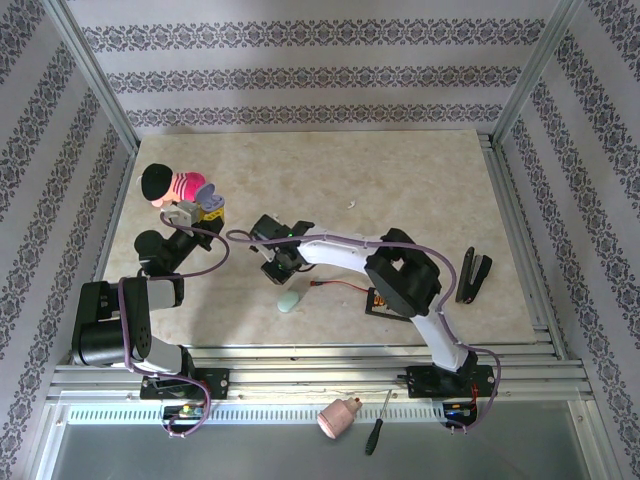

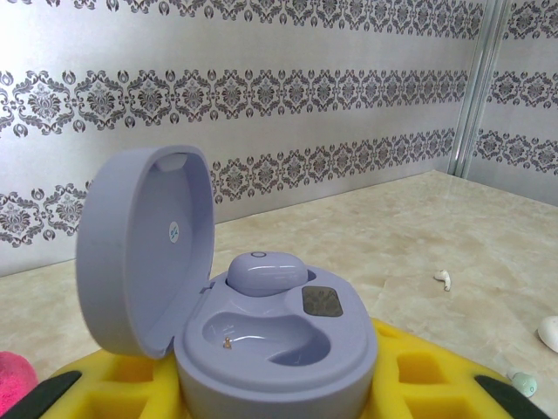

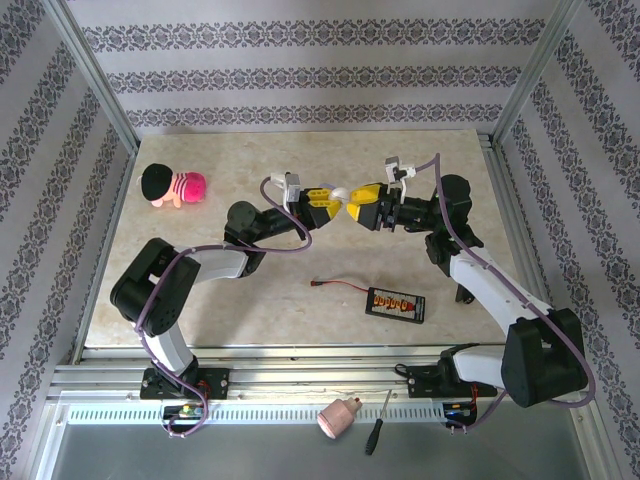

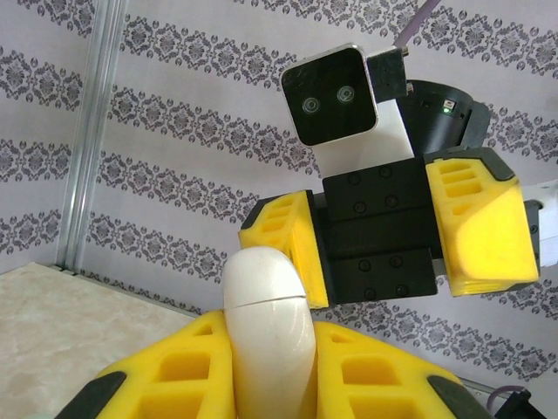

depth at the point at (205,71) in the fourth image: 65.6 centimetres.
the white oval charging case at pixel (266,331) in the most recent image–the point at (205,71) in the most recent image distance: 66.2 centimetres.
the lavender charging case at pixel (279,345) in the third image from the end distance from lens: 7.1 centimetres.
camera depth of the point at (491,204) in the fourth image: 10.8 centimetres.
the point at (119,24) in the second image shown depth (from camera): 39.8 centimetres.
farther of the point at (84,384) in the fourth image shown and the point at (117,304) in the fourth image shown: The point at (117,304) in the fourth image shown.
